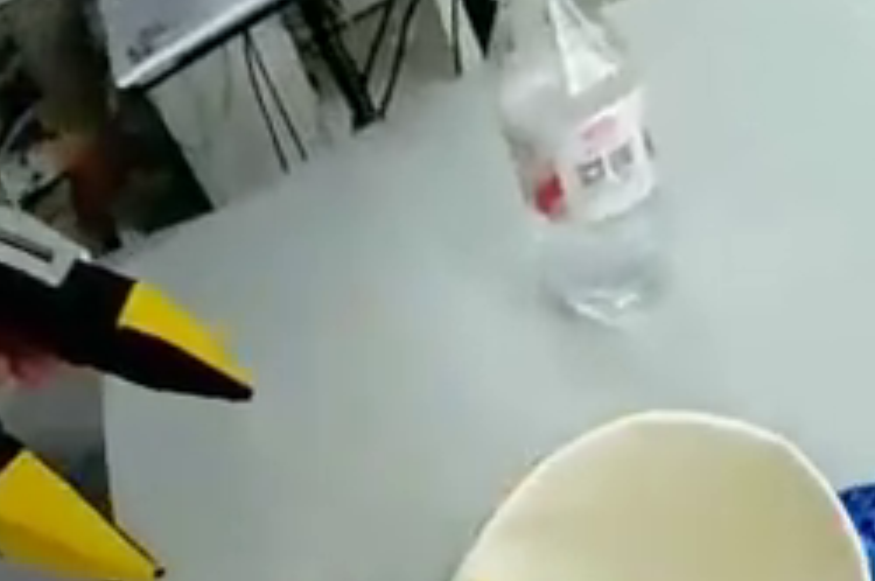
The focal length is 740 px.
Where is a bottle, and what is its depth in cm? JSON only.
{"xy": [568, 89], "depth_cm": 25.8}
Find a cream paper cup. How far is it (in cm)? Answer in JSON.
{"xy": [684, 530], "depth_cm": 11.0}
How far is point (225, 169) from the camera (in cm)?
188.4
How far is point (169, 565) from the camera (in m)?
0.306
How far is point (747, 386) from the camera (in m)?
0.276
